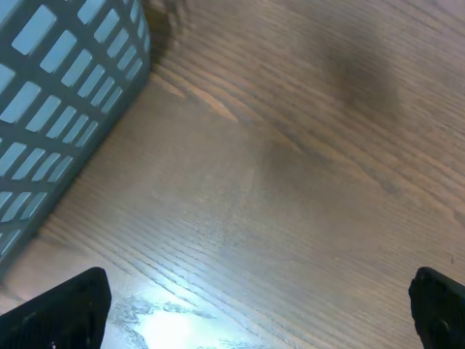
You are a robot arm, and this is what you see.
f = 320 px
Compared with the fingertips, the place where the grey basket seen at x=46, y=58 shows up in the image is higher.
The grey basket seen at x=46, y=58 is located 17.5 cm from the end effector's fingertips.
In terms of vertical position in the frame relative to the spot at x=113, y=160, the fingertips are further down.
